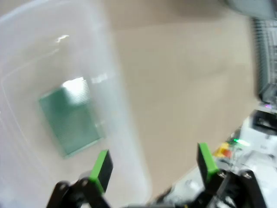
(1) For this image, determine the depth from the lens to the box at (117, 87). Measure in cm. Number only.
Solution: 29
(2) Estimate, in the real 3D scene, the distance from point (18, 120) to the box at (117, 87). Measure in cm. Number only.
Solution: 19
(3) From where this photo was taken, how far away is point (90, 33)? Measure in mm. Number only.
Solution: 240
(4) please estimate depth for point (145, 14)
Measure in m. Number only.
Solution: 0.28
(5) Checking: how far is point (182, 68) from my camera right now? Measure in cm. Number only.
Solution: 35
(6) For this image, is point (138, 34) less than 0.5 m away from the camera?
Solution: Yes.
